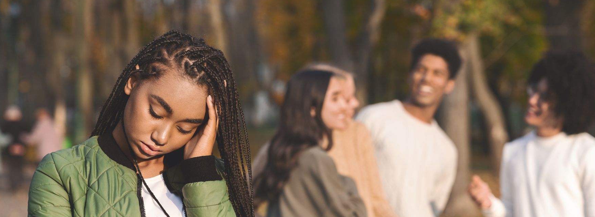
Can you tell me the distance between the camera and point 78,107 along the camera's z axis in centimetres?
1808

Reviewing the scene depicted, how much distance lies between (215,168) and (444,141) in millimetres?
2761

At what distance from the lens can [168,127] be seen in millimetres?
2187

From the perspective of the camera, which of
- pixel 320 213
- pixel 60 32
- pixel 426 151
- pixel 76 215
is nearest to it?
pixel 76 215

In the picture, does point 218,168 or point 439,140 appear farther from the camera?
point 439,140

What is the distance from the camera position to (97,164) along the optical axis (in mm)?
2171

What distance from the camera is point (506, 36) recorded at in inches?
765

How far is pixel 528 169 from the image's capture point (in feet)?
13.3

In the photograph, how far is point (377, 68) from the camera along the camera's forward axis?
27.0m

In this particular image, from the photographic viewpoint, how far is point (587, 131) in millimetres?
4076

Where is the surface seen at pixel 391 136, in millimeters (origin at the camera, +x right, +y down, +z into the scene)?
(573, 171, 4639)

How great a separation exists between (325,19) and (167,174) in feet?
40.1

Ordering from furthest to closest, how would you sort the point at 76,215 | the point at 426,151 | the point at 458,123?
the point at 458,123 → the point at 426,151 → the point at 76,215

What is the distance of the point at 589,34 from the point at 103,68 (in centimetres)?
1996

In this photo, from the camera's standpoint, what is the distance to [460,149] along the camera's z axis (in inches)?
499

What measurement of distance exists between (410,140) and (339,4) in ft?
32.5

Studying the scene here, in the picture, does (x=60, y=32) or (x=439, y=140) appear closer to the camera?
(x=439, y=140)

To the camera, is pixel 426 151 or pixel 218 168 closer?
pixel 218 168

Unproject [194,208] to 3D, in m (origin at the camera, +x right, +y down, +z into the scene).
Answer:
(-0.30, 0.29, 2.20)

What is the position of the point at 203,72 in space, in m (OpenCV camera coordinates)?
(-0.28, -0.10, 2.25)

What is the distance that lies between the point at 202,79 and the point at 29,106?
106ft

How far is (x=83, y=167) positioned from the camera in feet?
7.07

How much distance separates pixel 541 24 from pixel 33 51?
15.6 metres
